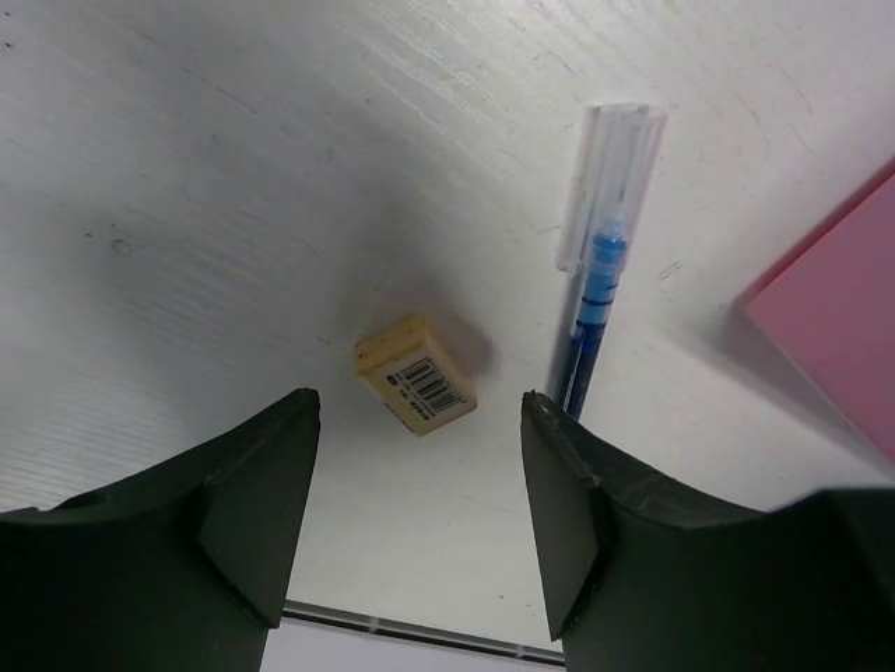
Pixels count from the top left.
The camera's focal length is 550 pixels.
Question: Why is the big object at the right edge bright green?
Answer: It isn't green; the big object at the right edge is pink.

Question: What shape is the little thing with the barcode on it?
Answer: A rectangular block

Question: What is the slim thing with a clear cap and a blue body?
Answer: A pen

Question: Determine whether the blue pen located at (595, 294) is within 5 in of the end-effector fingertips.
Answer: Yes

